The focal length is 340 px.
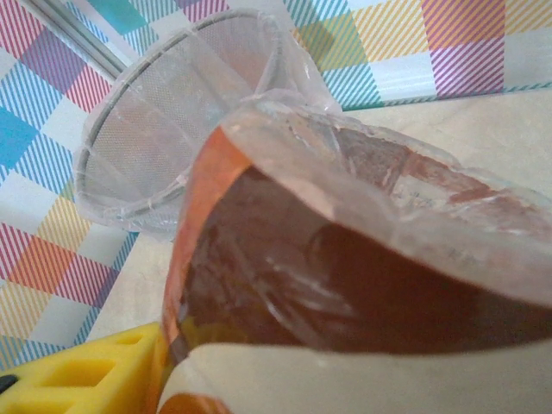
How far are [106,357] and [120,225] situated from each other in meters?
0.254

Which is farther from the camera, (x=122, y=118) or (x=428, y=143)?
(x=428, y=143)

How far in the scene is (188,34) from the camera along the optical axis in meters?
0.410

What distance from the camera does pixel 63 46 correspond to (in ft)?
2.139

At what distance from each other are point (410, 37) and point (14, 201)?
70.3 centimetres

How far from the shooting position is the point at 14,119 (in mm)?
593

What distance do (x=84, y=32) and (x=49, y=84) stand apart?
0.124m

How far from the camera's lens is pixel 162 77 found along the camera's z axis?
1.450 ft

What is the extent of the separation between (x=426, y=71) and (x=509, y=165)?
0.183 metres

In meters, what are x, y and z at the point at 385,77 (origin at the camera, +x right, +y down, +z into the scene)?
(0.181, -0.208, 0.536)

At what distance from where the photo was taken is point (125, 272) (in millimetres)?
700

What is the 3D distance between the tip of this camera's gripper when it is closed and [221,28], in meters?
0.391

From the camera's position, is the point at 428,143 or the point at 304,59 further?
the point at 428,143

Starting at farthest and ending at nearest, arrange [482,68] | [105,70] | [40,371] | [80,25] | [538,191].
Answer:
[105,70] → [80,25] → [482,68] → [538,191] → [40,371]

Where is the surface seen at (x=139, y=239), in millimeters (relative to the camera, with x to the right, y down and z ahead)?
(-287, 67, 730)

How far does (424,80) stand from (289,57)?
315 millimetres

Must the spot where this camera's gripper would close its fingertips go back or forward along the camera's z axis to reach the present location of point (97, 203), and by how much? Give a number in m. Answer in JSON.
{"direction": "forward", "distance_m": 0.239}

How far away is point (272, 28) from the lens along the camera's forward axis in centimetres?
30.5

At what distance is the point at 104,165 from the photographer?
39.8cm

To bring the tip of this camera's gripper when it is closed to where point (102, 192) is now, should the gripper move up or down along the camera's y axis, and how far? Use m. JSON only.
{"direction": "up", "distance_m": 0.052}

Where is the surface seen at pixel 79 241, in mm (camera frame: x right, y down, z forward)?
(-398, 70, 697)

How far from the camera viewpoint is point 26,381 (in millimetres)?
61

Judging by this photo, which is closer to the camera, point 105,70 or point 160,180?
point 160,180

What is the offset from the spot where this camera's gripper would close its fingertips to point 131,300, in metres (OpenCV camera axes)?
(-0.271, 0.142, 0.555)

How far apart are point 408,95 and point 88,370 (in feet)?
1.934

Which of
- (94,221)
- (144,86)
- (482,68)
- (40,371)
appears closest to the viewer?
(40,371)

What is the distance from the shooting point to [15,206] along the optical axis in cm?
60.0
